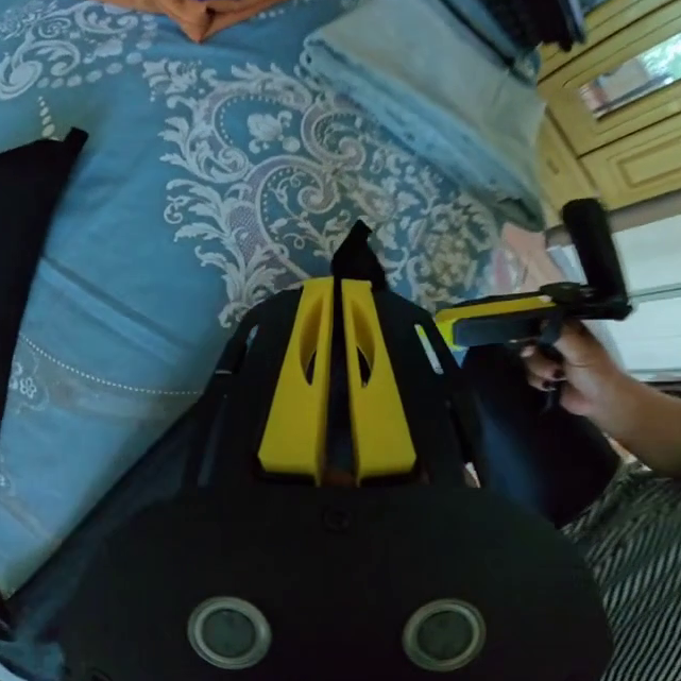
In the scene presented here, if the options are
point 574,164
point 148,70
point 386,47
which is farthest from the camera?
point 574,164

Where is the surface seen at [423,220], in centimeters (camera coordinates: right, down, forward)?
(16.1, -22.6, 52.7)

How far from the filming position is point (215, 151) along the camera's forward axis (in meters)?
0.366

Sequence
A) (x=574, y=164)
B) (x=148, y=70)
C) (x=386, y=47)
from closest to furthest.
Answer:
(x=148, y=70), (x=386, y=47), (x=574, y=164)

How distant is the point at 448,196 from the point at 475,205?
8.1cm

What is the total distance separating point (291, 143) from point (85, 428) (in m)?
0.538

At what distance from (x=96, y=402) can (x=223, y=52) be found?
2.013 ft

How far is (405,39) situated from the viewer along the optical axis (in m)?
0.414

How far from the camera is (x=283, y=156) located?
1.349ft

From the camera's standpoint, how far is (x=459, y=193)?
56.3cm

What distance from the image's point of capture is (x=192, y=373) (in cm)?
38.1

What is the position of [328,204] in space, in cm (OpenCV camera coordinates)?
(-1.9, -21.9, 44.9)

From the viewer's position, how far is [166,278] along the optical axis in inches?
14.11

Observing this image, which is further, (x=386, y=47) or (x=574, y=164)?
(x=574, y=164)

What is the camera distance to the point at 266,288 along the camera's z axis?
1.367ft

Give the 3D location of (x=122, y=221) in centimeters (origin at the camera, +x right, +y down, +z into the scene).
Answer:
(-30.4, -15.3, 32.4)

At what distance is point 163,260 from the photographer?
354 mm

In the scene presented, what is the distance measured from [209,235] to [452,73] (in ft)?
2.152

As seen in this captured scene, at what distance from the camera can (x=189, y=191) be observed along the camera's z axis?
1.177 feet

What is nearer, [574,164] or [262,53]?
[262,53]

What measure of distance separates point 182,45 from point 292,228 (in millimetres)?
423

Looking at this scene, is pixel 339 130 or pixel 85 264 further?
pixel 339 130

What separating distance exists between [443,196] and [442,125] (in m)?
0.145
